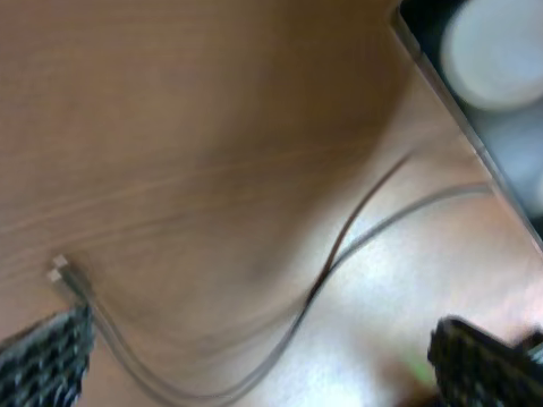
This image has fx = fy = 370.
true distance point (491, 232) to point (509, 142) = 253 mm.
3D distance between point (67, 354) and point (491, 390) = 94 mm.
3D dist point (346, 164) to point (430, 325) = 228 mm.
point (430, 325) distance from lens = 390 mm.
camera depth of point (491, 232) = 390 mm.
